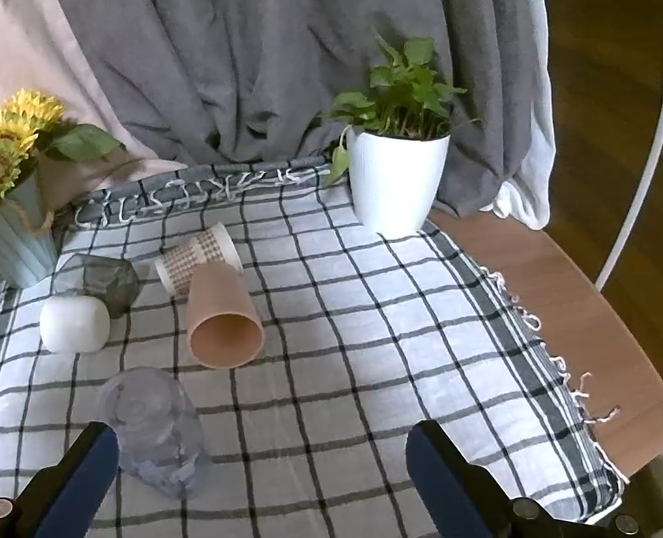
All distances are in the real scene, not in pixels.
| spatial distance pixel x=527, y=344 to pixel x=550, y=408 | 85 millimetres |
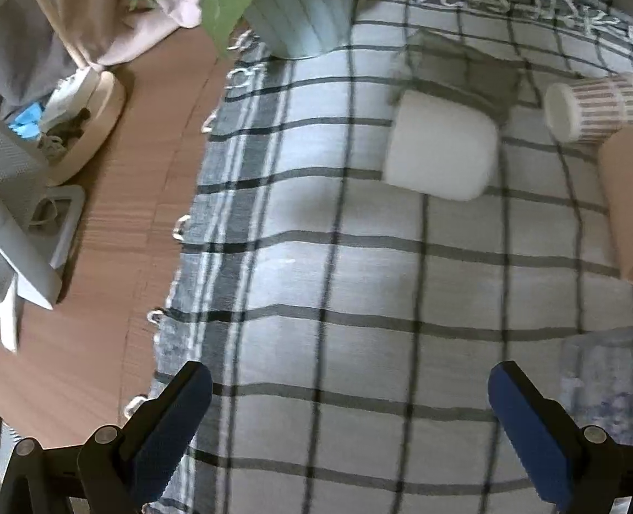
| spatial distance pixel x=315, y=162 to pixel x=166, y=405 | 213 millimetres |
